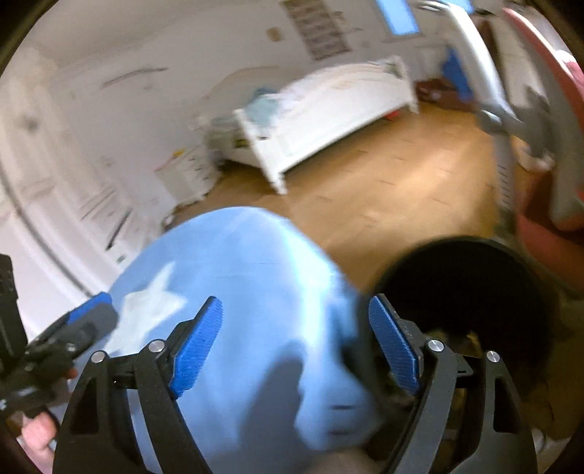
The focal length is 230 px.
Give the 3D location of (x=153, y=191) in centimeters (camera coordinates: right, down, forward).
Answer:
(-169.4, -62.9, 229.3)

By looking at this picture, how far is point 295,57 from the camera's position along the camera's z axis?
2.886 m

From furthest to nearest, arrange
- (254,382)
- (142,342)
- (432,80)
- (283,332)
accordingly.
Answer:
(432,80)
(142,342)
(283,332)
(254,382)

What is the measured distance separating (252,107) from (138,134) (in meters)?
1.838

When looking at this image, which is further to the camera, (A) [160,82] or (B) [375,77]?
(A) [160,82]

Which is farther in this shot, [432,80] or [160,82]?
[160,82]

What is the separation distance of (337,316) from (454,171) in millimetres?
1334

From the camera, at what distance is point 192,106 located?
260.0 centimetres

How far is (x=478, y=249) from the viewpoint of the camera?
0.252 meters

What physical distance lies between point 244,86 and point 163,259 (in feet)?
11.446

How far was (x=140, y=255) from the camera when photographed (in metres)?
0.456

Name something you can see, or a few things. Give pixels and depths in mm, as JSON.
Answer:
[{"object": "black trash bin", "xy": [471, 288], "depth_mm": 292}, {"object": "white star", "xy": [146, 309], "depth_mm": 290}]

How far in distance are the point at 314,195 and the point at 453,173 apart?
35.71 inches

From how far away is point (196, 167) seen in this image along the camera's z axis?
2.396 m

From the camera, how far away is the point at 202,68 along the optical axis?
239.6cm

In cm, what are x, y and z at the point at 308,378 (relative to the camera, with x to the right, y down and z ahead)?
(1.1, 9.2, 13.4)

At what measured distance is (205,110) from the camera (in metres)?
2.715

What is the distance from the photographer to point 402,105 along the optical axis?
2.036 m
